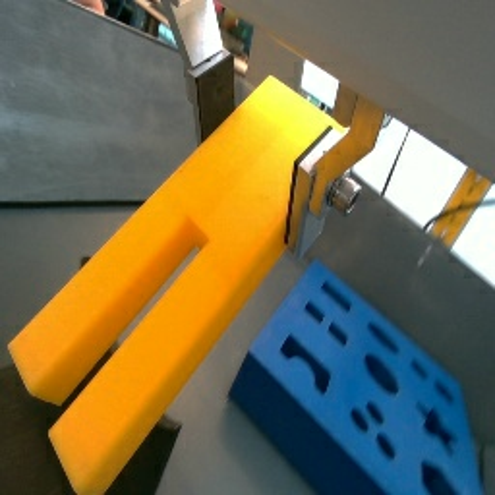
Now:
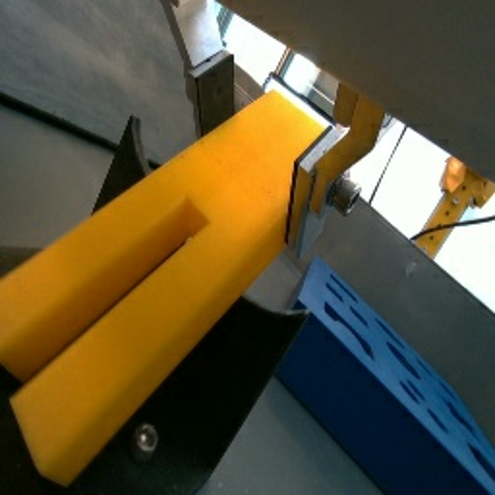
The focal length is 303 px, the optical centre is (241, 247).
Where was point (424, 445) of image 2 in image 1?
[356, 475]
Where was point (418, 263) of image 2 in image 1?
[432, 253]
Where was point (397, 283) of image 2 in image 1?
[408, 274]
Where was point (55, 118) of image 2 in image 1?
[68, 202]
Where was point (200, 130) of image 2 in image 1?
on the gripper
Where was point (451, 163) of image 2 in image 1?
hidden
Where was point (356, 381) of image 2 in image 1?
[299, 419]
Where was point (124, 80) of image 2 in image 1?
[126, 138]
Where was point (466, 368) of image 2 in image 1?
[483, 361]
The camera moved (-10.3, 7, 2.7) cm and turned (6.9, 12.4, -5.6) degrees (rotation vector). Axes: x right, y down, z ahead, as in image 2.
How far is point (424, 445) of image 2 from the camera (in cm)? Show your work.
Same point in image 1: (356, 475)
Lens distortion: small, but non-square pixels can throw off triangulation
Depth by eye ≈ 21.1 cm
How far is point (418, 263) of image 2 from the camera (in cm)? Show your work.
Same point in image 1: (432, 253)
Lens distortion: small
Without the rotation = (432, 253) rotated by (-6.9, -12.4, 5.6) degrees = (349, 301)
Shift in x = 349 − 418 = -69 px
Pixels from centre = 349 − 241 = 108 px
Depth = (focal length × move right − pixels from centre × move ahead) / shift = (303 × (-10.3) − 108 × 2.7) / (-69) = (-3120.9 − 291.6) / (-69) = -3412.5 / (-69) = 49.5 cm
